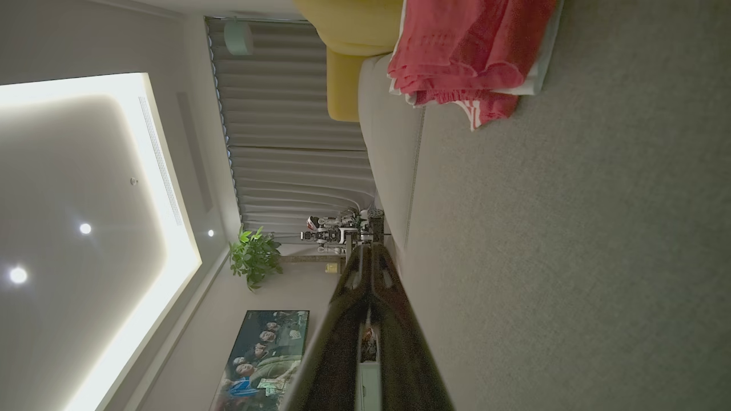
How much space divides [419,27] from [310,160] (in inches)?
131.45

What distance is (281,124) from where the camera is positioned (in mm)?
3236

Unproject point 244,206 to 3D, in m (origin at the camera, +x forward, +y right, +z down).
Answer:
(3.748, -1.611, 0.028)

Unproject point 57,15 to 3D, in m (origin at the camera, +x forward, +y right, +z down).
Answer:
(1.573, -1.865, -1.154)

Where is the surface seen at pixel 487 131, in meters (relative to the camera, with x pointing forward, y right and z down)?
(0.232, 0.102, -0.061)

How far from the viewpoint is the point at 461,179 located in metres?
0.279

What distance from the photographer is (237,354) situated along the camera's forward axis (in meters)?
2.614

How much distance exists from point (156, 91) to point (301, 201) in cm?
187.7

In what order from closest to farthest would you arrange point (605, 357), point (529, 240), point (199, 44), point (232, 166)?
1. point (605, 357)
2. point (529, 240)
3. point (199, 44)
4. point (232, 166)

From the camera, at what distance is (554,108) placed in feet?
0.543

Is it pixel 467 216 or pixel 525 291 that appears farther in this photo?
pixel 467 216

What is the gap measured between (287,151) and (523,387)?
11.308 ft

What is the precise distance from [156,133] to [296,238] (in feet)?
6.779

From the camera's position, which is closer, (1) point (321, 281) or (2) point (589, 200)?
(2) point (589, 200)

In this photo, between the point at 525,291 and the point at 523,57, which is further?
the point at 525,291

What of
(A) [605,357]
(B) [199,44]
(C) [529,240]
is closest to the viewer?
(A) [605,357]

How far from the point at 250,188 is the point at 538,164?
3.801 m

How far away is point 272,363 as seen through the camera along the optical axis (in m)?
2.492

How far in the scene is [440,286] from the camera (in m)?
0.338

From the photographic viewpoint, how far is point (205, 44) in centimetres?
277.3

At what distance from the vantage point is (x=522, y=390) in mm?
201

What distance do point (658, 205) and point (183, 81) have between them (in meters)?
3.604

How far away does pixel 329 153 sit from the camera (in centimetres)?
339.0
